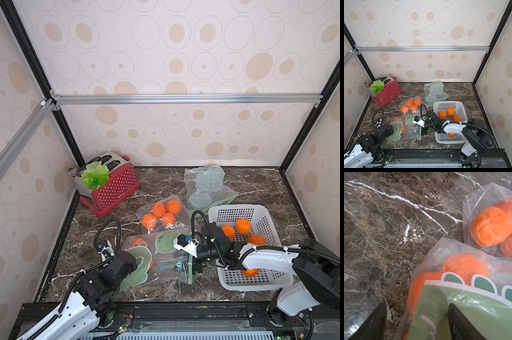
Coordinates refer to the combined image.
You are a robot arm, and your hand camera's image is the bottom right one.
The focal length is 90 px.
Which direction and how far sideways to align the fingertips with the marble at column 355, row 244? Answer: Left 0.103 metres
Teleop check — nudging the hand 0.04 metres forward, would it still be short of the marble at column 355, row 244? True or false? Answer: True
